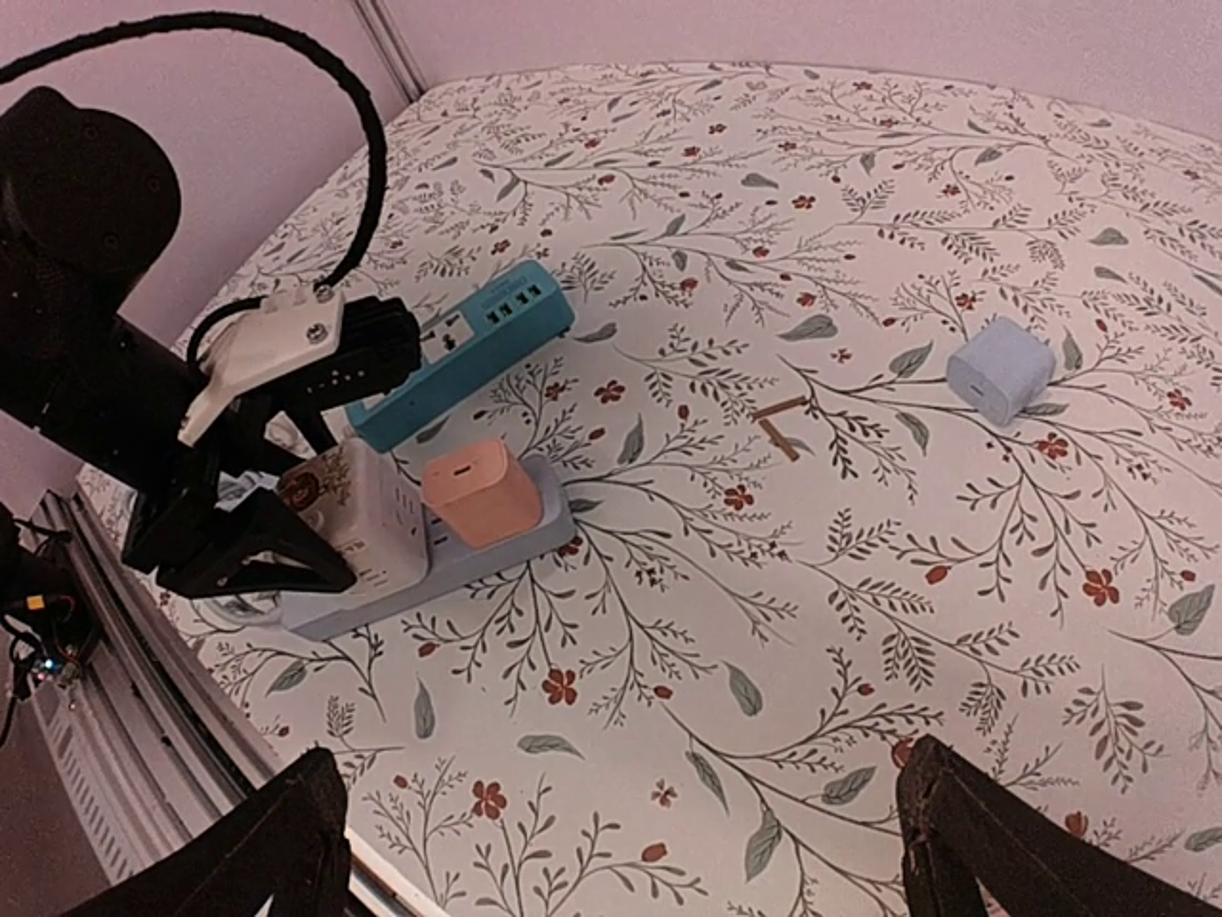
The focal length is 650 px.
Dragging a cursor across the photo from the left edge to the right edge, which would it pass first, the white plug or the grey strip at pixel (554,512)?
A: the grey strip B: the white plug
-> B: the white plug
Subtracting the camera distance of the white plug from that of the teal power strip at pixel (459,354), is the result negative or positive?
A: negative B: positive
-> B: positive
If this image were projected onto a thin screen and watched from behind the screen, would the grey strip at pixel (554,512) appear to the left or right of the white plug?
A: left B: right
-> A: left
